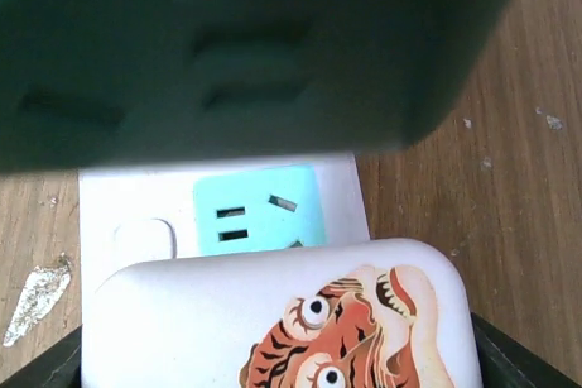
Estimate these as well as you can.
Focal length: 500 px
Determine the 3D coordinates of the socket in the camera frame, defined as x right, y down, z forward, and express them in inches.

(-0.4, 0.4, 5.1)

